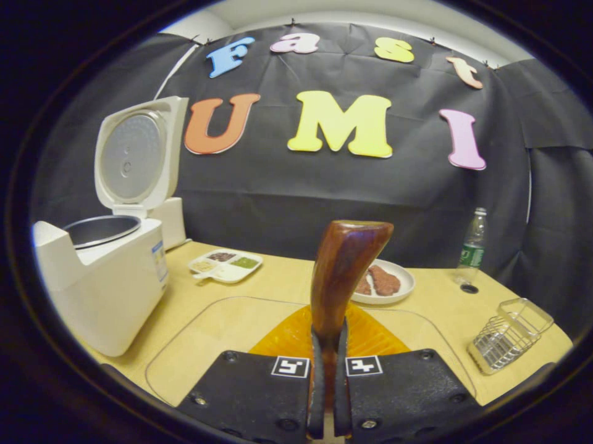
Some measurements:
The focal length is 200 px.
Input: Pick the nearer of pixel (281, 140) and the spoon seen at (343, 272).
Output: It's the spoon seen at (343, 272).
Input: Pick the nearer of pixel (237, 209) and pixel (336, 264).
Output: It's pixel (336, 264).
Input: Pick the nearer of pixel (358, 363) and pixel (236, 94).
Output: It's pixel (358, 363).
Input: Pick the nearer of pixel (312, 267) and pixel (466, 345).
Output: It's pixel (466, 345).
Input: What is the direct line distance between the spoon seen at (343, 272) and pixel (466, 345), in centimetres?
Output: roughly 32.8 centimeters
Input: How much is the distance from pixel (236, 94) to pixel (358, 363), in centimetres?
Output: Looks like 89.8 centimeters.
